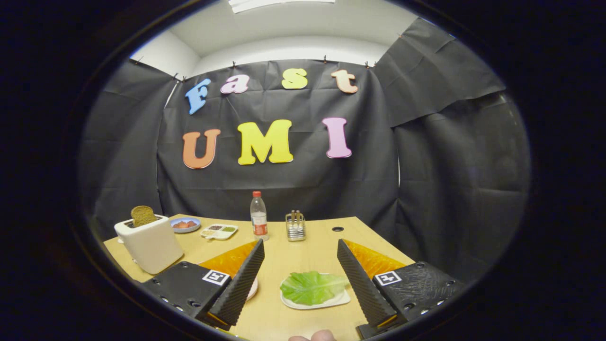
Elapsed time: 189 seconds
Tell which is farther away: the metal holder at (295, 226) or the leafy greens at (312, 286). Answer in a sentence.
Ranking the metal holder at (295, 226) and the leafy greens at (312, 286) by depth, the farther comes out as the metal holder.

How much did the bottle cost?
I can't tell the bottle's price from the photo.

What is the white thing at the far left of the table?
A toaster.

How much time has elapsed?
189 seconds.

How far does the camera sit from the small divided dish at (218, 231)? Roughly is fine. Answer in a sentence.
Measured from the camera, the small divided dish at (218, 231) is 568mm away.

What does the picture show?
A fisheye view of two black and orange gripper fingers over a wooden table with food and kitchen items, in front of black curtains with colorful letters.

